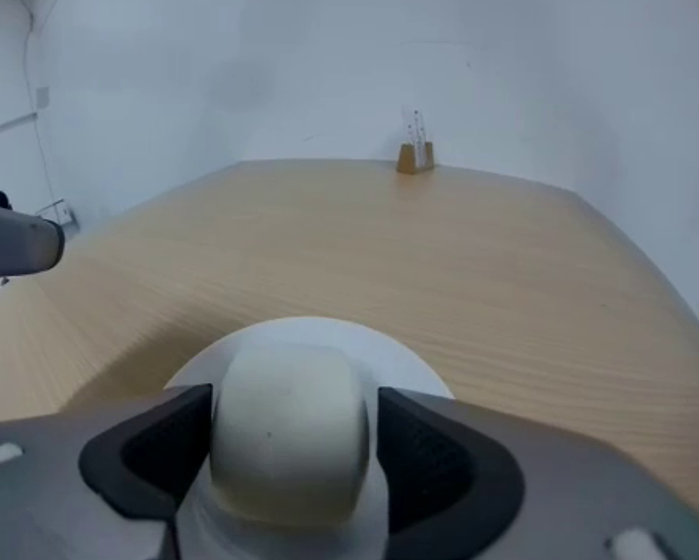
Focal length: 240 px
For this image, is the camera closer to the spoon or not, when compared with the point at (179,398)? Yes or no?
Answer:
This image doesn't seem to have a spoon in it.
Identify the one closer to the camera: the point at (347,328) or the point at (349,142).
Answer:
The point at (347,328) is closer.
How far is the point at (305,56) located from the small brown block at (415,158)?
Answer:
37.1 cm
